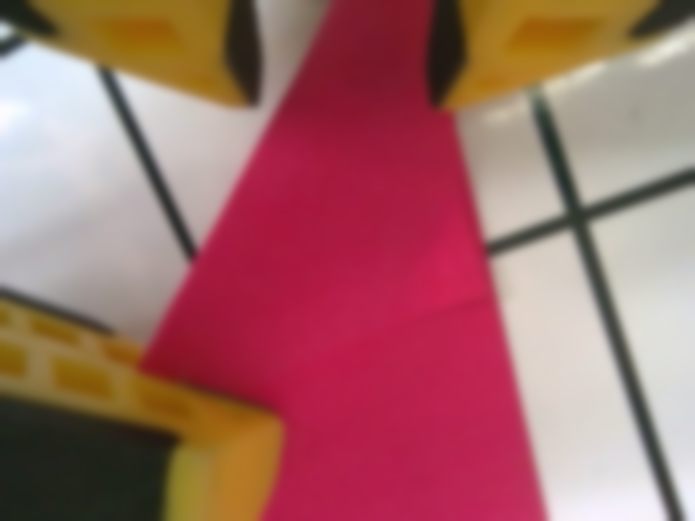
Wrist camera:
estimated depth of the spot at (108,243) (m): 0.14
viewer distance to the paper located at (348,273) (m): 0.12
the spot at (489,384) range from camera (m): 0.13
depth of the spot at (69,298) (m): 0.15
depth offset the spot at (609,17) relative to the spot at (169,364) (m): -0.03
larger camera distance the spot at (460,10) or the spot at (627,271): spot at (627,271)
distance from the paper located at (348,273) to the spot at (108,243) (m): 0.08
